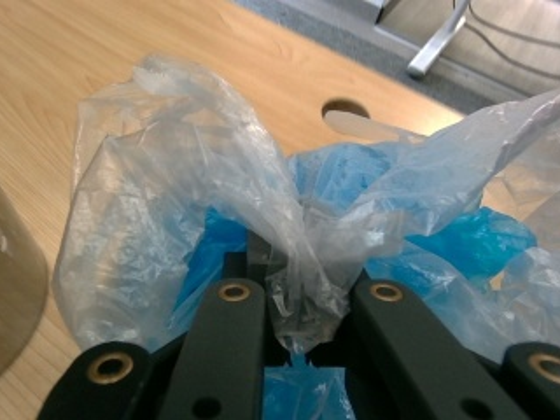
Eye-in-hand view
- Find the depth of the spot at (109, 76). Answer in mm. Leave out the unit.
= 366
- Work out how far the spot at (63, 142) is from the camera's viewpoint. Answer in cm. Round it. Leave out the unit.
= 31
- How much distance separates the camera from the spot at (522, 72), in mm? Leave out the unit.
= 1564
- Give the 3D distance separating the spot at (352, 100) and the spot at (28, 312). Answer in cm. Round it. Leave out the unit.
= 34
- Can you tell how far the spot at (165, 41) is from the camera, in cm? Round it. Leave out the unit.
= 41
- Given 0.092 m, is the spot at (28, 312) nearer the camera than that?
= no
